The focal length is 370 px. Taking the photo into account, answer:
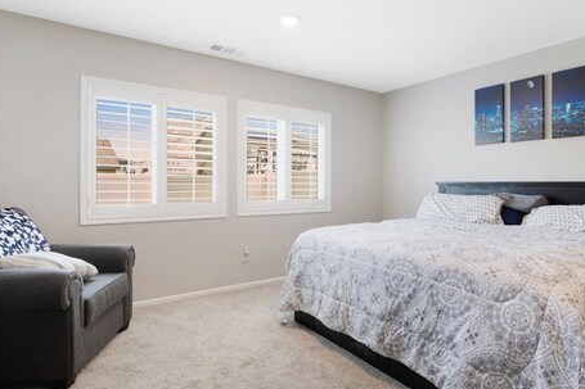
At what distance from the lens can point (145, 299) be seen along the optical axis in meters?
3.66

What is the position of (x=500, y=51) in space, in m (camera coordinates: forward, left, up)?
(3.48, -2.11, 1.44)

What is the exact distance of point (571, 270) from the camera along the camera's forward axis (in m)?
1.68

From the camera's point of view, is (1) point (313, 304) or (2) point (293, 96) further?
(2) point (293, 96)

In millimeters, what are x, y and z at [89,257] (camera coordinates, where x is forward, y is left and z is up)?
(2972, 1519, -463)

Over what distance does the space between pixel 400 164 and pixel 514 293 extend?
11.6 feet

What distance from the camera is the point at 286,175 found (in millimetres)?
4499

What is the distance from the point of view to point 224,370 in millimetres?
2421

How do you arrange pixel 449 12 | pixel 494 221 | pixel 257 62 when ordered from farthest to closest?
1. pixel 257 62
2. pixel 494 221
3. pixel 449 12

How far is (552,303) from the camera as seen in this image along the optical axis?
4.83 feet

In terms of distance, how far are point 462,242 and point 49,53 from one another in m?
3.56

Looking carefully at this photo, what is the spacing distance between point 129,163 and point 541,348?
134 inches

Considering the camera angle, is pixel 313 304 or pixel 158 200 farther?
pixel 158 200

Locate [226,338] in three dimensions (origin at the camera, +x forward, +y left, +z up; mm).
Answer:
(2895, 474, -1064)

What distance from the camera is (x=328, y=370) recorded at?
237cm

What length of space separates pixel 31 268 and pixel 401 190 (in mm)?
4076

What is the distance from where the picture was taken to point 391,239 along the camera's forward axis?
2512 mm

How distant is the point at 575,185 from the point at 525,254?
6.04ft

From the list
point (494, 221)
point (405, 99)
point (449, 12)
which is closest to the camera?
point (449, 12)

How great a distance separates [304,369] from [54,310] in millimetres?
1461

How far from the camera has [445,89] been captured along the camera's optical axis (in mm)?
4315

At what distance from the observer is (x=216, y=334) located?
9.76 ft
